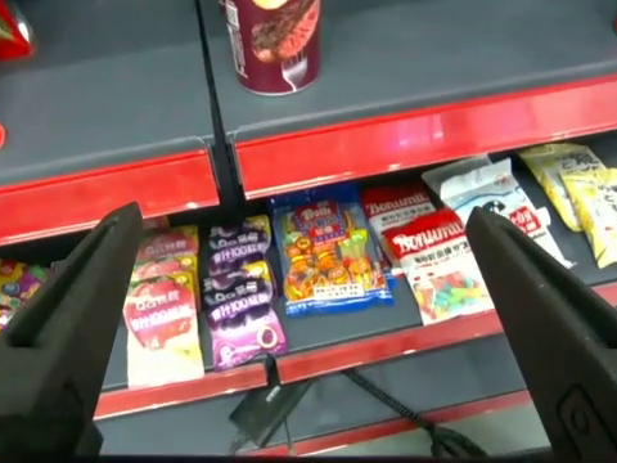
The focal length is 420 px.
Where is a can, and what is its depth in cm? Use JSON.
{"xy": [271, 25], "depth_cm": 27.1}
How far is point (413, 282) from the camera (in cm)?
65.4
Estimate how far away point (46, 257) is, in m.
0.754
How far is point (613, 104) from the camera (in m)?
0.306
